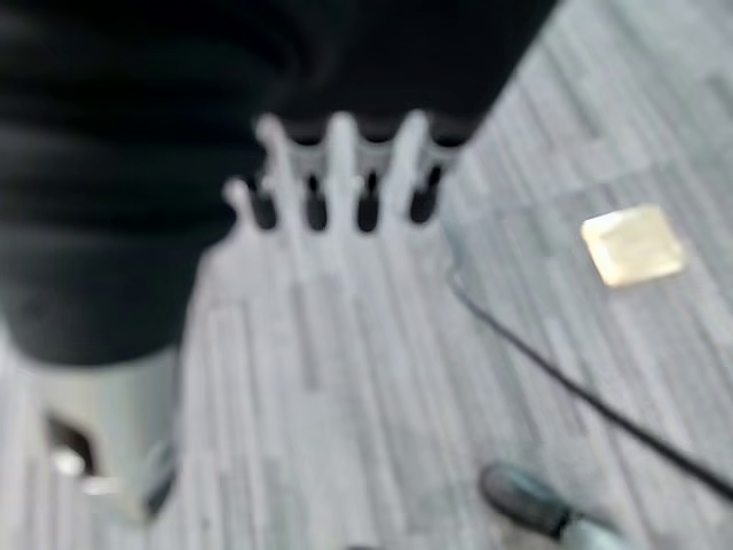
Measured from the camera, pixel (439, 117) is 3.5 inches away.
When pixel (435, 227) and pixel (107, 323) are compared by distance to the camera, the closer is pixel (107, 323).
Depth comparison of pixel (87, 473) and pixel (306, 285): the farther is pixel (306, 285).
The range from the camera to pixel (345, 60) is 2.8 inches.
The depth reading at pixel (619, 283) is 22.9 inches.
